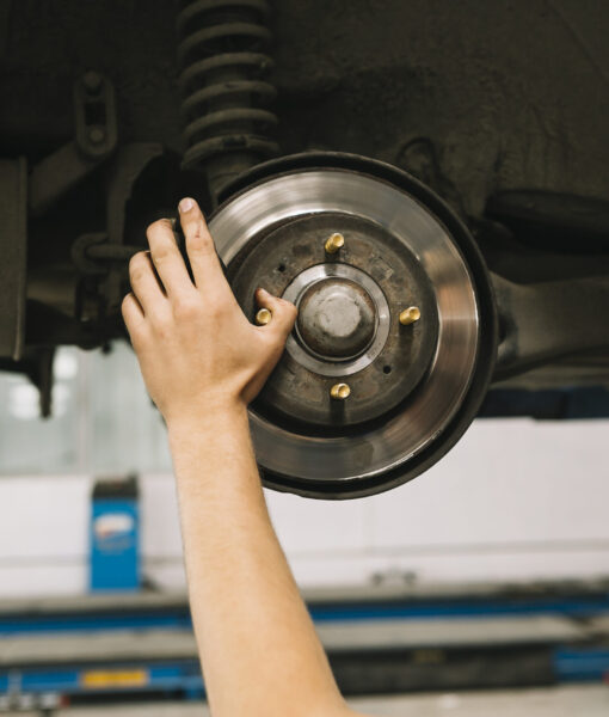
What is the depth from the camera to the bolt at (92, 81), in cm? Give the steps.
Edge pixels: (91, 70), (91, 92)
Actual size across the view ~ 2.5 cm
Apparent size = 92 - 70 = 22 px
Focal length ~ 820 px
Distance from the camera = focal length * actual size / apparent size = 820 * 2.5 / 22 = 93.2 cm
